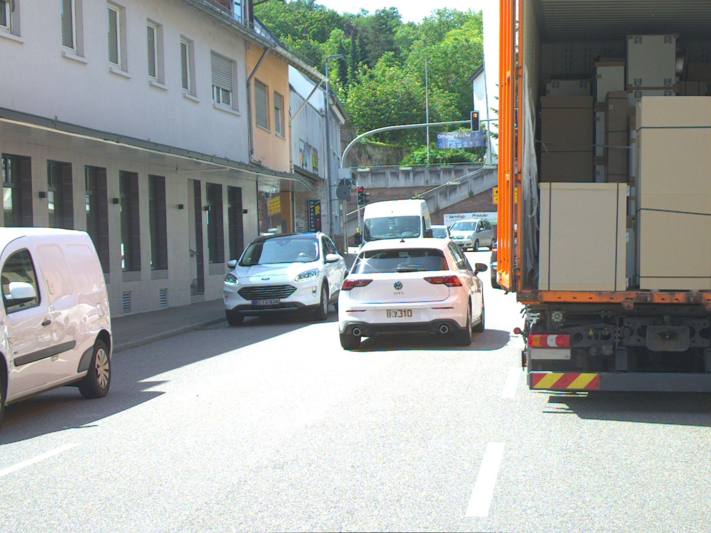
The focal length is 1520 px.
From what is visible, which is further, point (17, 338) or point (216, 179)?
point (216, 179)

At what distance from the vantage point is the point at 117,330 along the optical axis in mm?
15924

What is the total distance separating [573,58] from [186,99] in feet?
49.9

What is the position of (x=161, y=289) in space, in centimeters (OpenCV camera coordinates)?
(-400, 48, 3133)

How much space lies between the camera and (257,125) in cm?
3978

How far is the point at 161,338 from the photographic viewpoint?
2461cm

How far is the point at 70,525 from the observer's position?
8193mm

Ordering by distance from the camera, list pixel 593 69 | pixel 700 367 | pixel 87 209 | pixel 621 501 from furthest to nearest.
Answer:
pixel 87 209 > pixel 593 69 > pixel 700 367 > pixel 621 501

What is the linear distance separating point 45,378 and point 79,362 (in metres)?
0.91

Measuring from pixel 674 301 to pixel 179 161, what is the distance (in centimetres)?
1970

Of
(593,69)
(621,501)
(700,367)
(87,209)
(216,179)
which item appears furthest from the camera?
(216,179)

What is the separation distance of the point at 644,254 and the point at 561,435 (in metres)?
2.27

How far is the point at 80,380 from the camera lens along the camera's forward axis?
1492 cm

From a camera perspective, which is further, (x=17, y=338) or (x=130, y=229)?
(x=130, y=229)

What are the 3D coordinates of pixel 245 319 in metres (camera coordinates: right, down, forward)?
(-2.04, 0.98, 28.38)

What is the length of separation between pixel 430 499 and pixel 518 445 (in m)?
2.46

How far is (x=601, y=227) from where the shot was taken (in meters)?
12.7

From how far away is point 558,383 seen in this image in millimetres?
12965

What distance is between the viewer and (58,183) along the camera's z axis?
2594cm

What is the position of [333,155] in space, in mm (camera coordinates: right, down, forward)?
(-881, -4349, 60026)

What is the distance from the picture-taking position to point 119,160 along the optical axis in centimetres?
2901

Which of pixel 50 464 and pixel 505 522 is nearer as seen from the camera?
pixel 505 522

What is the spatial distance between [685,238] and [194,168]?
72.8 ft
